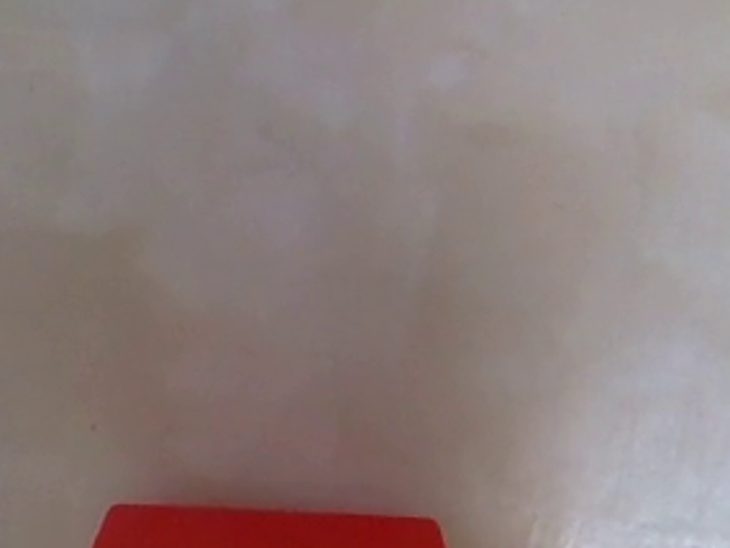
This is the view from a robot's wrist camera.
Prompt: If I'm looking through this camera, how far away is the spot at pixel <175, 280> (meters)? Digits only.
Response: 0.095

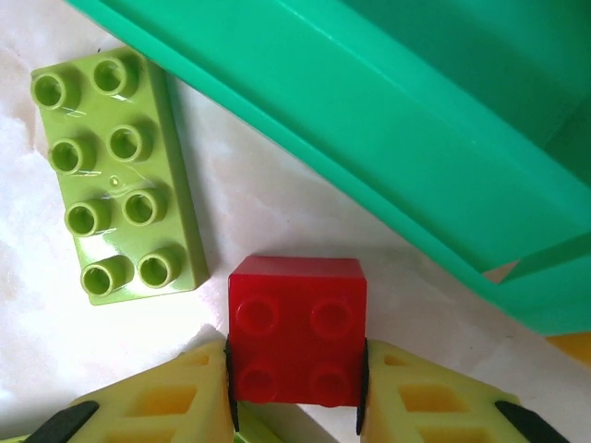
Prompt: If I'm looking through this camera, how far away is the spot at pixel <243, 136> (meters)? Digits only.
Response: 0.098

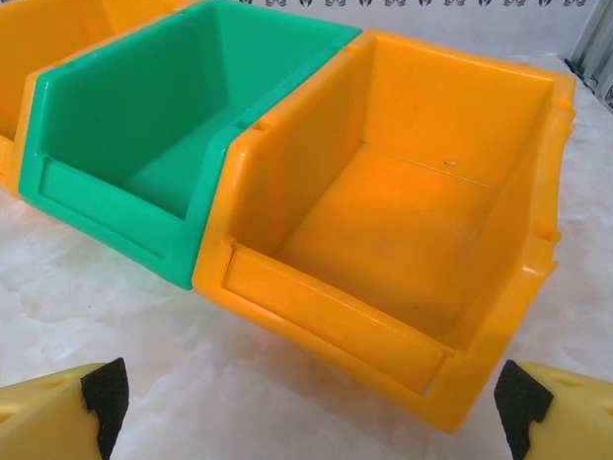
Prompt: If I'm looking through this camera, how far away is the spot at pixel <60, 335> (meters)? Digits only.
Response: 0.189

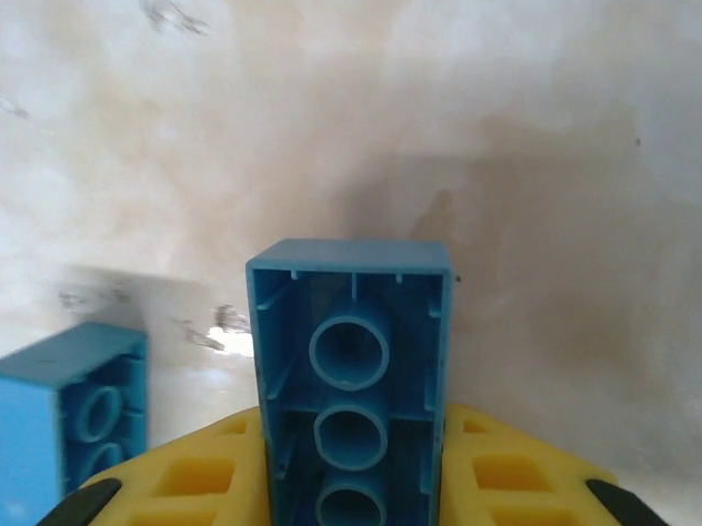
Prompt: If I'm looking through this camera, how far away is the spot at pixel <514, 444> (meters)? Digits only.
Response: 0.072

